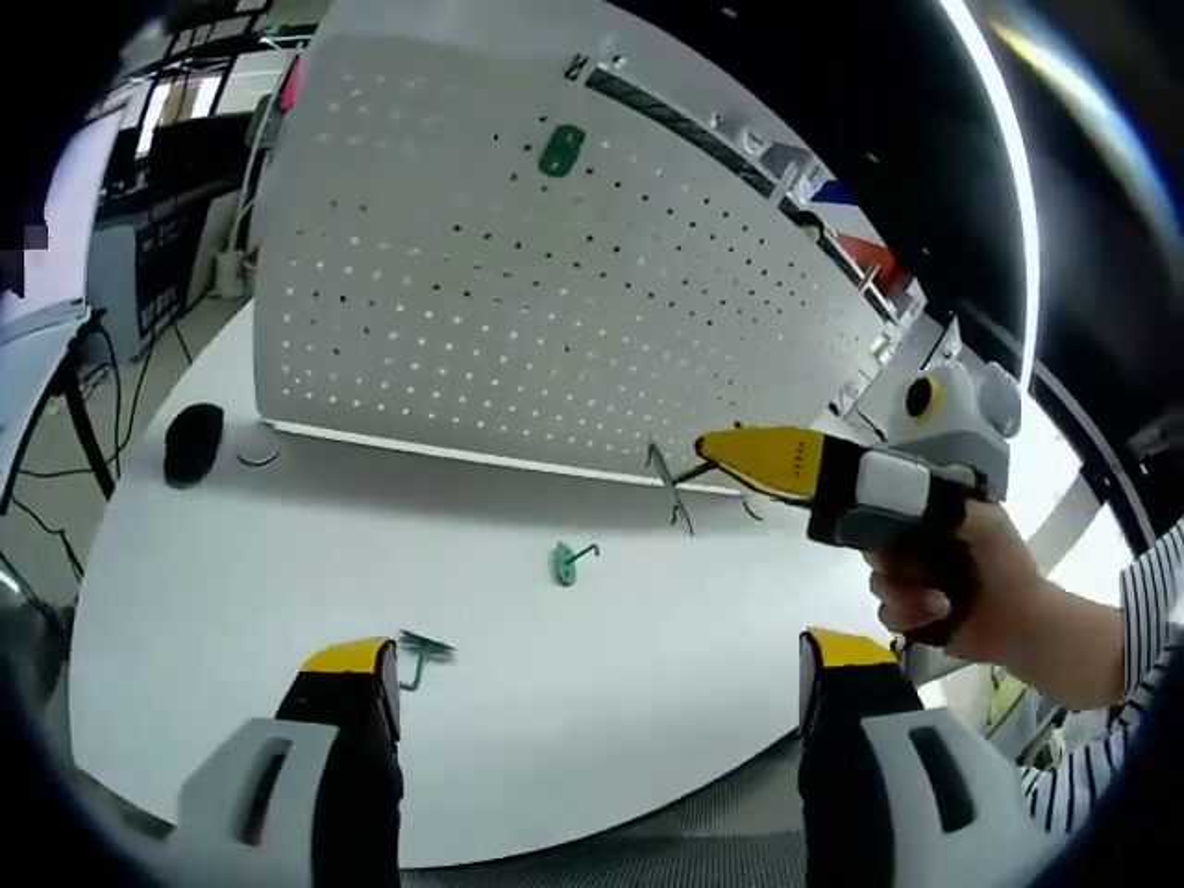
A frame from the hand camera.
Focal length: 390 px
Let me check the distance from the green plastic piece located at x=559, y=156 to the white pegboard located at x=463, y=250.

104 mm

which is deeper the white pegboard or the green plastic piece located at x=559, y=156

The white pegboard

